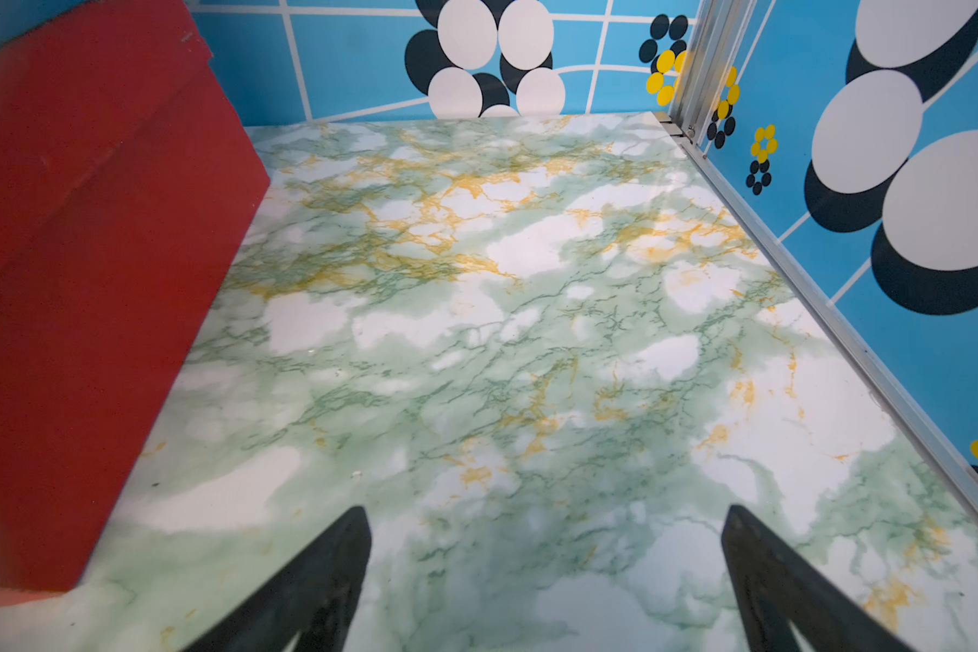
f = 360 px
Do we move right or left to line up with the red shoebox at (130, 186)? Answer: left
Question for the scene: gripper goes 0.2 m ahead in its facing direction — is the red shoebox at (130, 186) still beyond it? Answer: no
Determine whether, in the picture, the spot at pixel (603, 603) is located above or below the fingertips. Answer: below
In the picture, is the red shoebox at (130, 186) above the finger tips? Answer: yes
